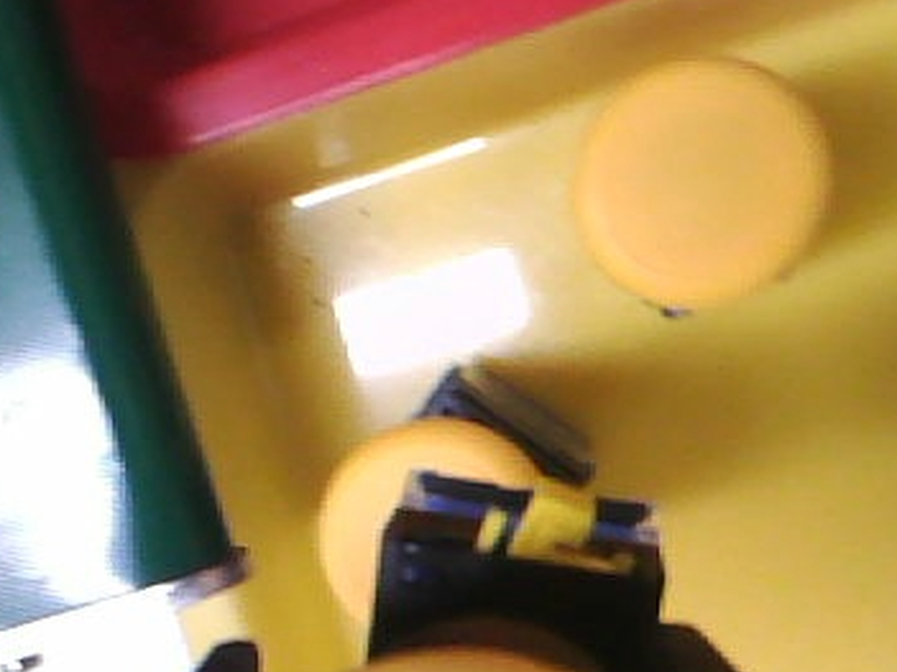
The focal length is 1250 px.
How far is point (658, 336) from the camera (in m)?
0.265
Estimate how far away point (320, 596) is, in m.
0.280
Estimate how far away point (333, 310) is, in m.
0.275
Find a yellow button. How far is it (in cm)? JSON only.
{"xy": [704, 177], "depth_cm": 18.8}
